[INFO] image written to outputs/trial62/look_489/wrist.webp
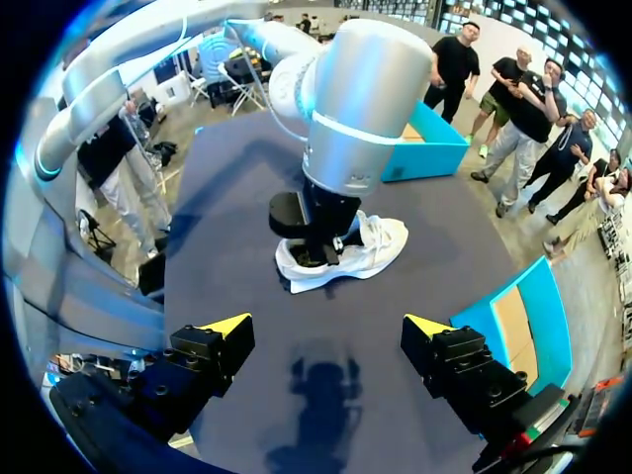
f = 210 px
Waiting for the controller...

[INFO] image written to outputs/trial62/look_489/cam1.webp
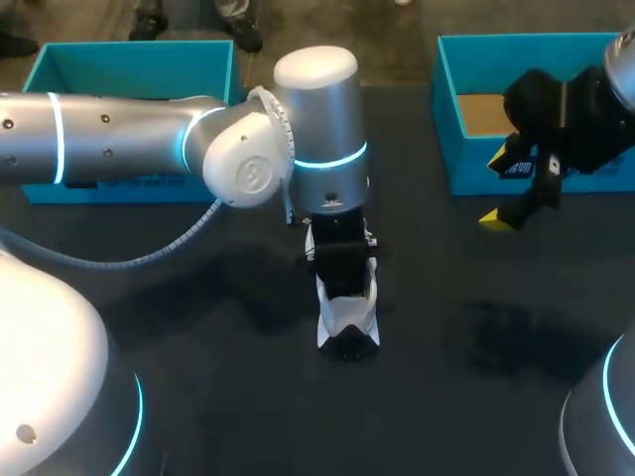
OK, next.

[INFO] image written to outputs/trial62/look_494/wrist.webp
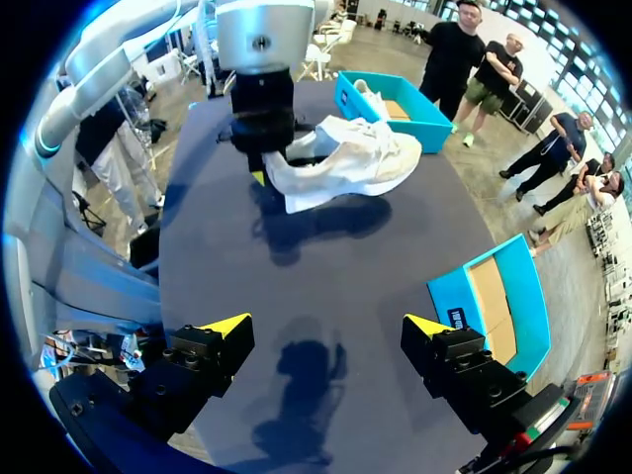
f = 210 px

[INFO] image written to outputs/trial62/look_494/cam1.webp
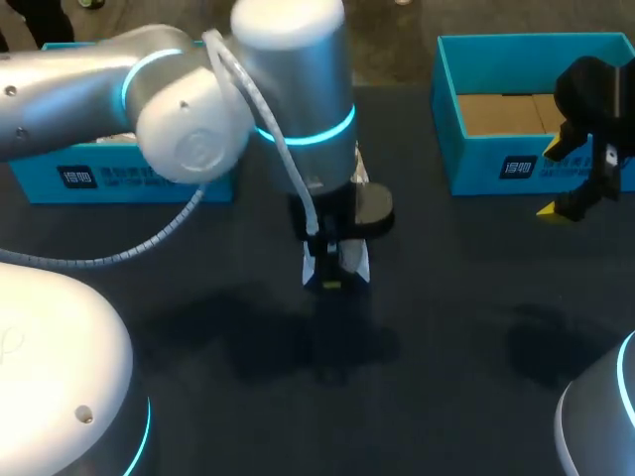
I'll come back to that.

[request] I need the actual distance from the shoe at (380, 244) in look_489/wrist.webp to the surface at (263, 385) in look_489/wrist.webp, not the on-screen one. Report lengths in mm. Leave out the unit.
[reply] 362
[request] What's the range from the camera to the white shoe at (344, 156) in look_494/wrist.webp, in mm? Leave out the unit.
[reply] 282
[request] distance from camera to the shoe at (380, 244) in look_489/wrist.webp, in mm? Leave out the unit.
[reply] 388
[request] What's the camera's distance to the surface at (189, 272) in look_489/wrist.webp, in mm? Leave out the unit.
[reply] 441
